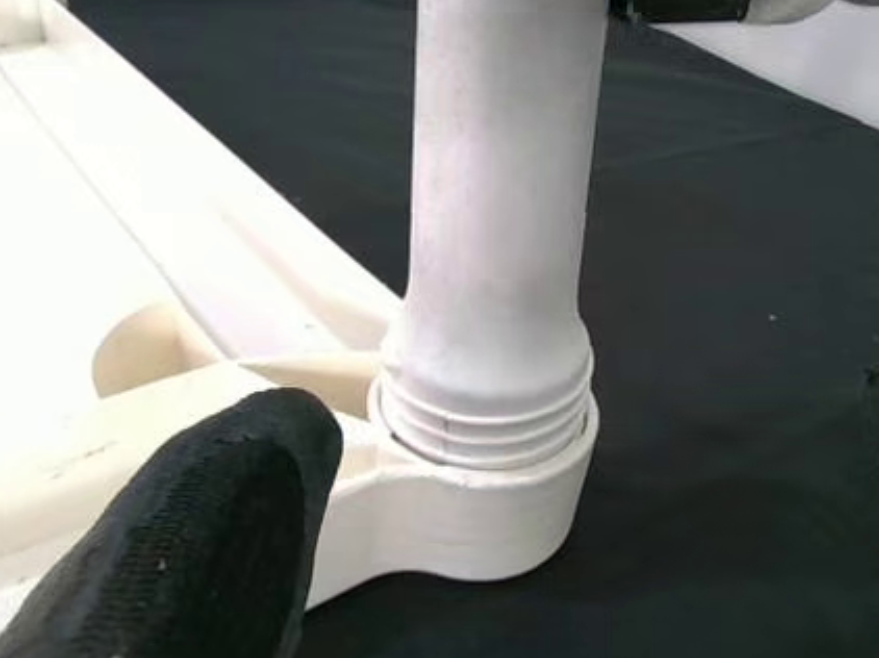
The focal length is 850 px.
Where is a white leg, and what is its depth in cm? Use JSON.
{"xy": [488, 355], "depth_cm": 18.3}
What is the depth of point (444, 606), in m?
0.20
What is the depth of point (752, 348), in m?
0.32
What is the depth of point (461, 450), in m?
0.19
